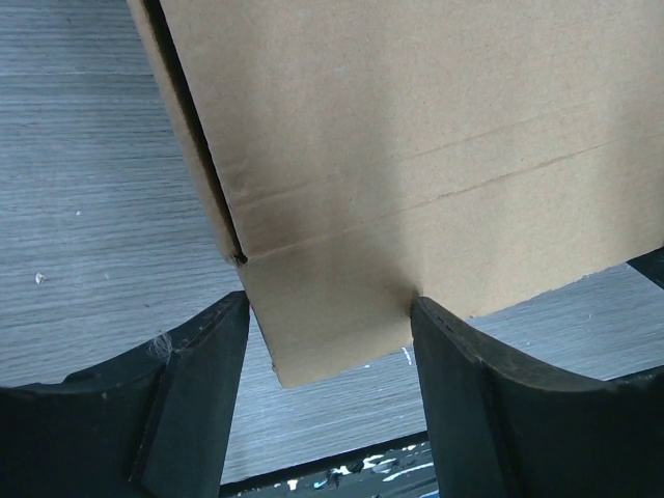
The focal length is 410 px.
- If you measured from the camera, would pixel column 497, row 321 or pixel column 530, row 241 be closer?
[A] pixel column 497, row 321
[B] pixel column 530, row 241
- [B] pixel column 530, row 241
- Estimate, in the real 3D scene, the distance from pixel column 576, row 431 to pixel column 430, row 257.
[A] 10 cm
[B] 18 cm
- [A] 10 cm
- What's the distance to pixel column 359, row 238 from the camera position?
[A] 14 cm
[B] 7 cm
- [A] 14 cm
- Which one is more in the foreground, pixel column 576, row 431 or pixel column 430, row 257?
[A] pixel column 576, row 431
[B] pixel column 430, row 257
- [A] pixel column 576, row 431
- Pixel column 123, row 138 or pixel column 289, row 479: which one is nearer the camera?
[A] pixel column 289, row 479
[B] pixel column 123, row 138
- [B] pixel column 123, row 138
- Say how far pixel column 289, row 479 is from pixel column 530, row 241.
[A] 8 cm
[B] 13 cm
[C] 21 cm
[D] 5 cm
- [C] 21 cm
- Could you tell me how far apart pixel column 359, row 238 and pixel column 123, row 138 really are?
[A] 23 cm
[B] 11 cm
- [B] 11 cm
